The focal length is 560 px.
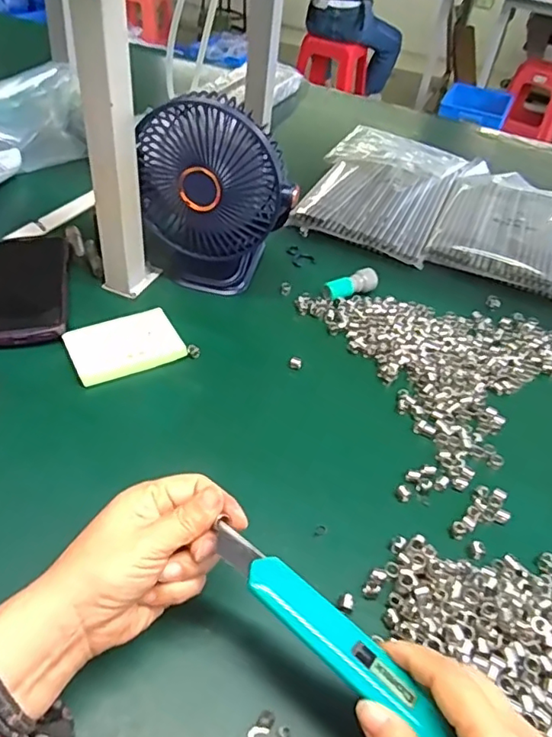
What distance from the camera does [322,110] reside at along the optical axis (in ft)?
3.71

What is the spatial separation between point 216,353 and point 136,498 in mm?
235

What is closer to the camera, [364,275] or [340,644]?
[340,644]

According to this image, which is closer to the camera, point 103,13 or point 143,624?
point 143,624

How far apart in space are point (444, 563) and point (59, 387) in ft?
1.09

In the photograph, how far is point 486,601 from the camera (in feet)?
1.17

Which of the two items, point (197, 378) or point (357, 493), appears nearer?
point (357, 493)

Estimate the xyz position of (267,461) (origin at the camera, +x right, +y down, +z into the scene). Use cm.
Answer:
(-0.6, 7.4, 44.4)

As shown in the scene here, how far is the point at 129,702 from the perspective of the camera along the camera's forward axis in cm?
30.7

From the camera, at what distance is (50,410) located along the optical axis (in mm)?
458

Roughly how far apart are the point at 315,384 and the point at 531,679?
0.27 meters

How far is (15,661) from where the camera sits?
0.857 feet

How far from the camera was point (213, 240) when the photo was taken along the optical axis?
0.56 metres

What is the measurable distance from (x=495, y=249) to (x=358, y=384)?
1.051 feet

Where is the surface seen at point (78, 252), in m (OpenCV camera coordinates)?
(-0.215, -0.126, 0.608)

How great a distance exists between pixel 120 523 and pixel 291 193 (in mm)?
340

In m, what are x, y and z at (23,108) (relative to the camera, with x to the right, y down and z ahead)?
(-0.353, -0.362, 0.779)

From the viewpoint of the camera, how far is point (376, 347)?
55.0cm

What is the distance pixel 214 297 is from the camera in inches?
23.54

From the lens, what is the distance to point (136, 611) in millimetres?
299

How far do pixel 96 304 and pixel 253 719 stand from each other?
1.280ft

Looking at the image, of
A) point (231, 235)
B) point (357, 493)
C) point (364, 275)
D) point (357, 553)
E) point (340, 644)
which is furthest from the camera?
point (364, 275)

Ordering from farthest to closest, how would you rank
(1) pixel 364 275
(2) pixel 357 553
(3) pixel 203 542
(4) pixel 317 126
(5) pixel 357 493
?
(4) pixel 317 126 > (1) pixel 364 275 > (5) pixel 357 493 > (2) pixel 357 553 > (3) pixel 203 542
